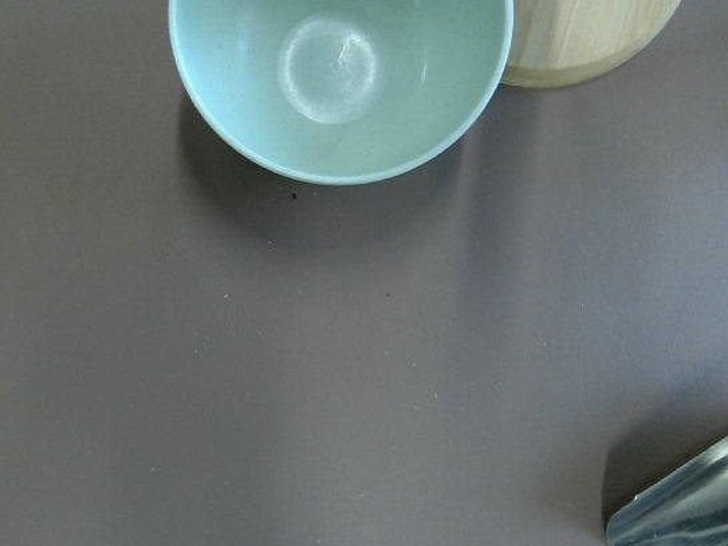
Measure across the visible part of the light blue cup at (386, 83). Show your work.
True size ≈ 12.3 cm
Edges: (184, 83), (498, 83)
Apparent size = 498 − 184 = 314 px
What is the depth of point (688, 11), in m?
0.299
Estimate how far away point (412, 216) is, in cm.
30.0
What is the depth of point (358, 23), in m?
0.292
